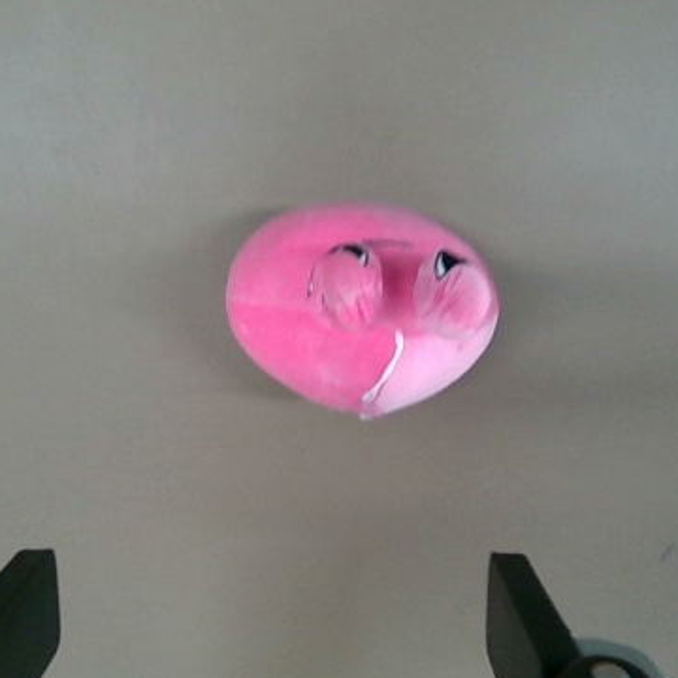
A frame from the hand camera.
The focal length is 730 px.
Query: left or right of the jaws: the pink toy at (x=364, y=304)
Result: Right.
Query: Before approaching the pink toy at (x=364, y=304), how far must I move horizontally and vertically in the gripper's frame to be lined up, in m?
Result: Right 0.04 metres; up 0.05 metres.
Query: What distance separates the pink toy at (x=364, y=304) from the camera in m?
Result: 0.42 metres.
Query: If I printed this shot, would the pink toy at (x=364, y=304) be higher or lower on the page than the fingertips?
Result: Higher.
